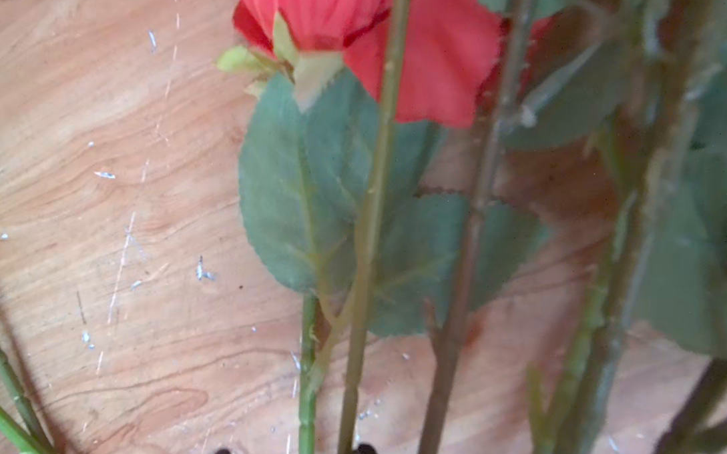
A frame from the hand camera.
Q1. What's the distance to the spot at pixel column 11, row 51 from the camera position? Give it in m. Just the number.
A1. 0.152

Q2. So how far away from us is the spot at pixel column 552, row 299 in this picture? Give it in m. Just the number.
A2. 0.125

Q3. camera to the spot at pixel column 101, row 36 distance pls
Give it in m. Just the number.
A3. 0.146

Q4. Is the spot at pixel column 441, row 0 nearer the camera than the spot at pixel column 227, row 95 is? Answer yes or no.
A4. yes

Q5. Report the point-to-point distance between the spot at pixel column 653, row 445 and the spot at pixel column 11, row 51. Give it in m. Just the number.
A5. 0.235

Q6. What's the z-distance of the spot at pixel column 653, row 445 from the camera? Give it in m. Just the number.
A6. 0.122

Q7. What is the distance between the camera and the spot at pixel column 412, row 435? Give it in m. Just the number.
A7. 0.130

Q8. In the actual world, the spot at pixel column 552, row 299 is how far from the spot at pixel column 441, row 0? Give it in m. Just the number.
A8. 0.075

